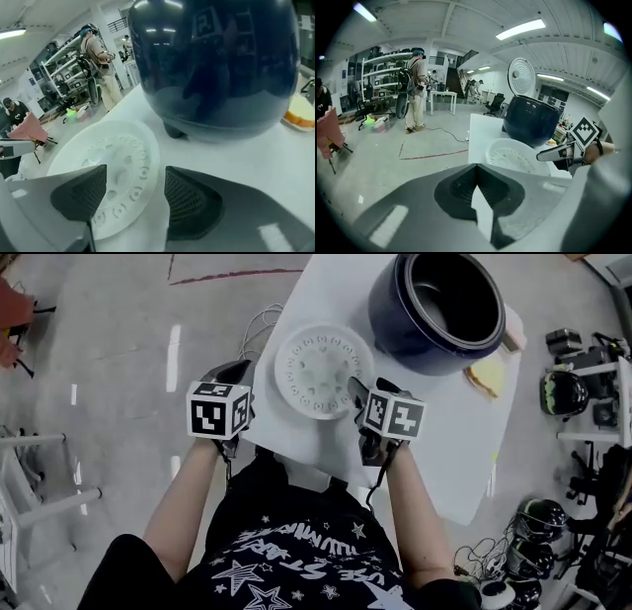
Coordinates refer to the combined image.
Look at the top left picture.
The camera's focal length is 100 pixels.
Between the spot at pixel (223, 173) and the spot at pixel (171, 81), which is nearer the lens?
the spot at pixel (171, 81)
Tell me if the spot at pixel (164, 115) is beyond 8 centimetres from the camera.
yes
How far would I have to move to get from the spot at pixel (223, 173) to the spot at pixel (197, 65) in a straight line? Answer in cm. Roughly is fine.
15 centimetres
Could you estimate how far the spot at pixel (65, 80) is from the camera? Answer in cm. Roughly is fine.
211 centimetres
